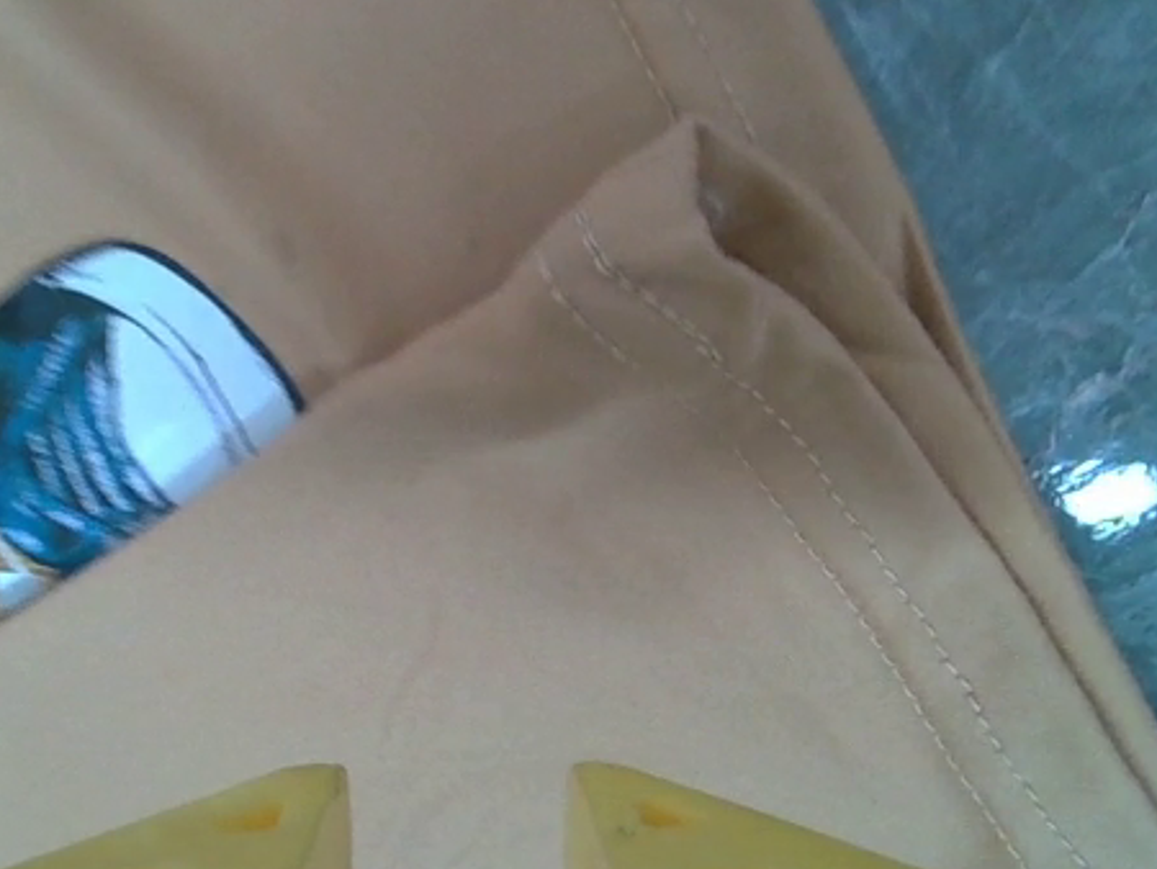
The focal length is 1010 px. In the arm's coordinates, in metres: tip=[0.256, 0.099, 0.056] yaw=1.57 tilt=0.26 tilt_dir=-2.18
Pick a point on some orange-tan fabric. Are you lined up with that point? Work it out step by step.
Orange-tan fabric: pixel (646, 484)
Going straight down, the gripper lands at: (530, 597)
Offset right in the image: about 0.014 m
Offset up in the image: about 0.017 m
Image right, in the arm's axes = (cos(yaw), sin(yaw)) = (cos(1.57), sin(1.57)) = (0.001, 1.000)
Image up, in the arm's axes = (-sin(yaw), cos(yaw)) = (-1.000, 0.001)
Move = offset right * image right + offset up * image up = 0.014 * (0.001, 1.000) + 0.017 * (-1.000, 0.001) = (-0.017, 0.014) m
New position = tip + move = (0.256, 0.099) + (-0.017, 0.014) = (0.239, 0.113) m
Length of the move = sqrt((-0.017)^2 + 0.014^2) = 0.022 m
Lined up (within 0.02 m)? 0.022 >= 0.02, so no
